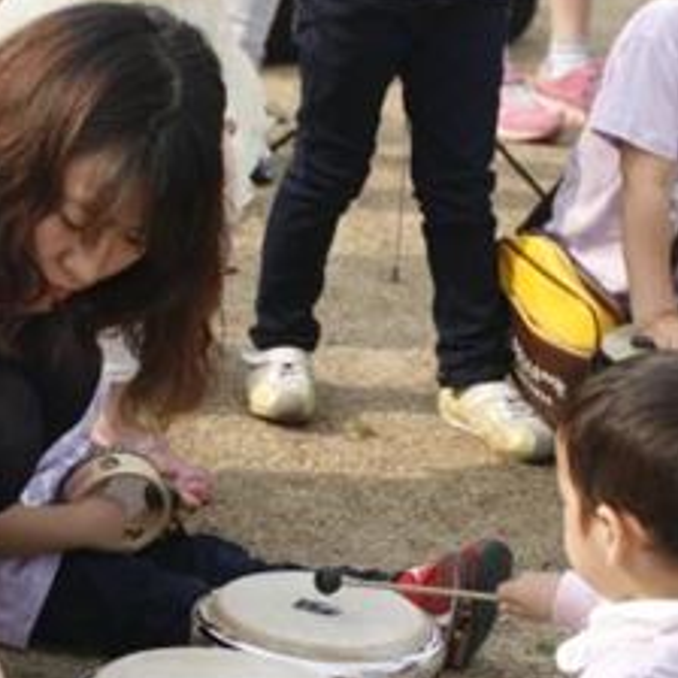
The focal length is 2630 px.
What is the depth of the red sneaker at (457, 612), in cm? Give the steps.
Edge pixels: (416, 605), (510, 548)
True span across the view: about 15.3 cm
Span in the image = sqrt((510 - 416)^2 + (605 - 548)^2) = 110 px
Depth = focal length * true span / span in the image = 2630 * 15.3 / 110 = 365.8 cm
